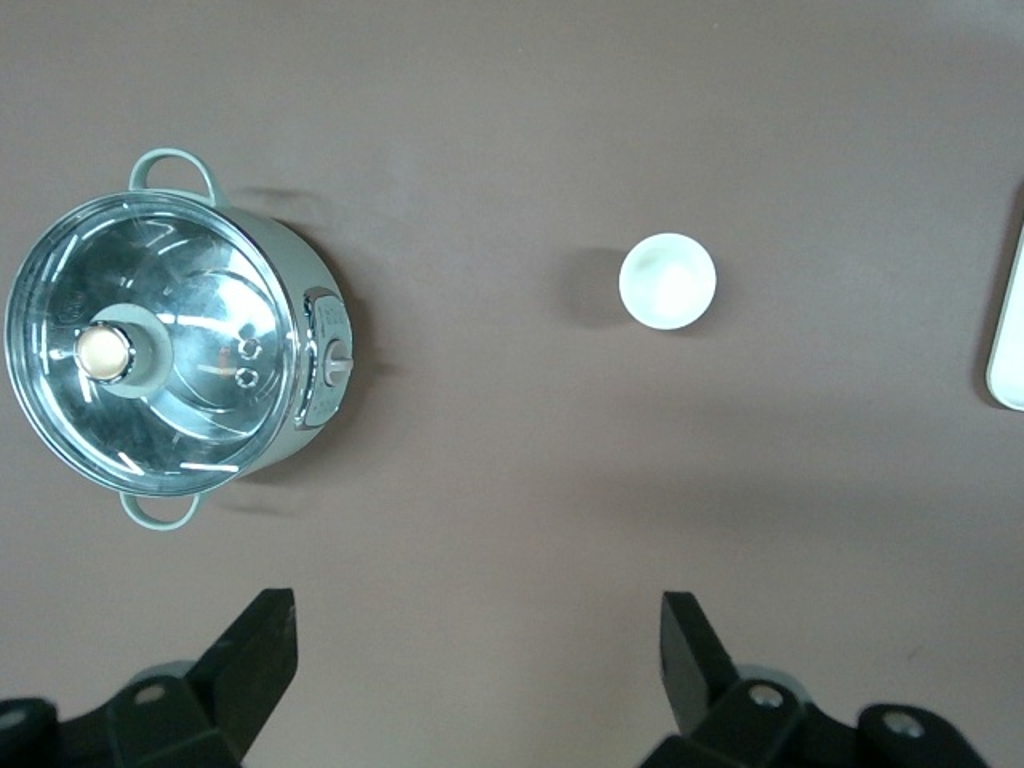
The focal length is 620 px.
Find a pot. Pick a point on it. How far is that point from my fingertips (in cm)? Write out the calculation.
Where the fingertips would meet: at (478, 625), depth ≈ 16.4 cm
Pot: at (136, 376), depth ≈ 44.3 cm
Forward = object depth - fingertip depth = 44.3 - 16.4 = 27.9 cm
Right of the fingertips ≈ -26.3 cm
Down from the fingertips ≈ -7.2 cm
Distance = sqrt(forward^2 + right^2 + down^2) = sqrt(27.9^2 + (-26.3)^2 + (-7.2)^2) = 39.0 cm
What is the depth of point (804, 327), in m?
0.58
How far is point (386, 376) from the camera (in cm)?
61.2
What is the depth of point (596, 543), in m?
0.62
